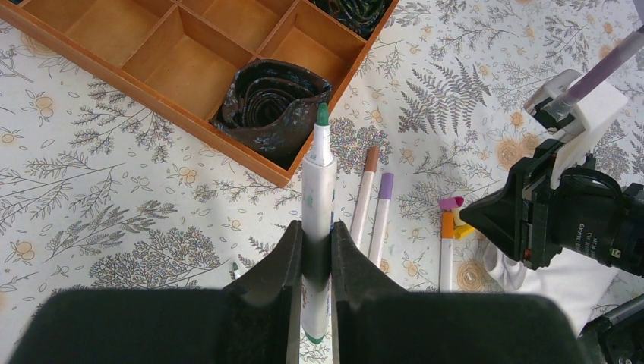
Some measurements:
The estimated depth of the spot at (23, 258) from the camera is 0.273 m.
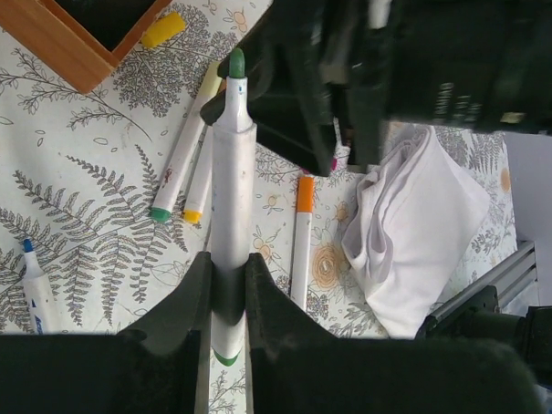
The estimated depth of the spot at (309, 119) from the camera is 0.152 m.
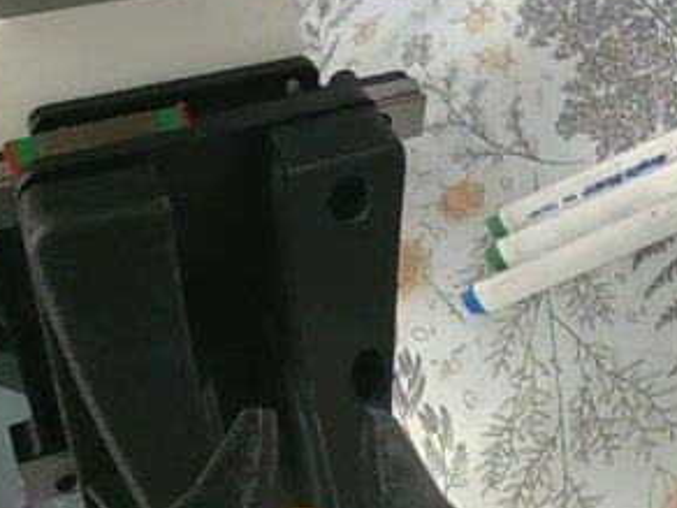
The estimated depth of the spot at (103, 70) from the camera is 0.164 m.
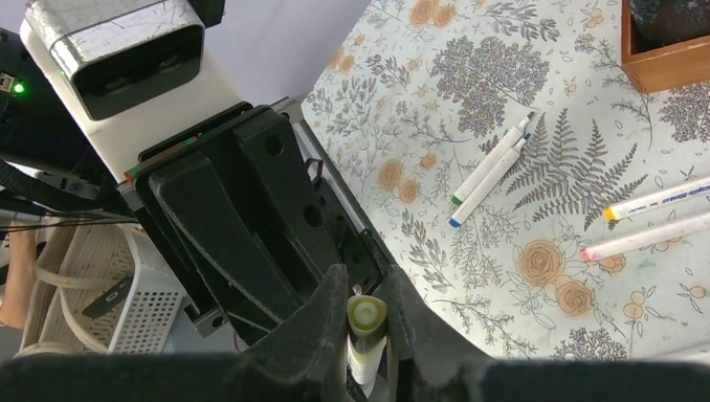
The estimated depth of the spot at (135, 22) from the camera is 0.134 m.
